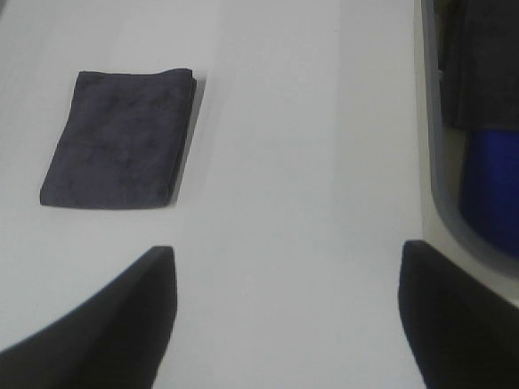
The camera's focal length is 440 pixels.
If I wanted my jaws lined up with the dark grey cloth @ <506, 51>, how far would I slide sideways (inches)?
right 9.3 inches
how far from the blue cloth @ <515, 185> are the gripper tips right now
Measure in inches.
~14.1 inches
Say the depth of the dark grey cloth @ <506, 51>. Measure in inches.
~18.1 inches
